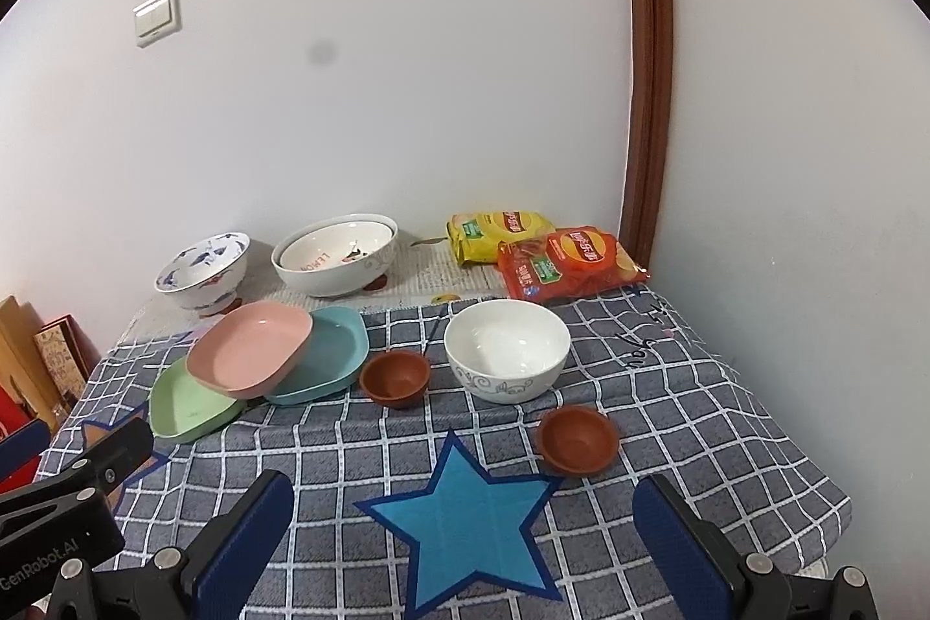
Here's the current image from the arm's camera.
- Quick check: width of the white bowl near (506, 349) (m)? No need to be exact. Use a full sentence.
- The true width of the white bowl near (506, 349) is 0.12 m.
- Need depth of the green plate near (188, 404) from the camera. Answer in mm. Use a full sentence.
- Seen from the camera, the green plate near (188, 404) lies at a depth of 410 mm.
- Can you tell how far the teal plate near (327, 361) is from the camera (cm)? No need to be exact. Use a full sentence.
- Seen from the camera, the teal plate near (327, 361) lies at a depth of 46 cm.
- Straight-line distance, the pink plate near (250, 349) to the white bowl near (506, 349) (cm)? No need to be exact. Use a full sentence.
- The 3D distance between the pink plate near (250, 349) and the white bowl near (506, 349) comes to 30 cm.
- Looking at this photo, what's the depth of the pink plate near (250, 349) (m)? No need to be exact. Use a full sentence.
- The z-distance from the camera to the pink plate near (250, 349) is 0.42 m.
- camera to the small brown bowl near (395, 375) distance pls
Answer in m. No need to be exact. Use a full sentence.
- Looking through the camera, the small brown bowl near (395, 375) is about 0.41 m away.
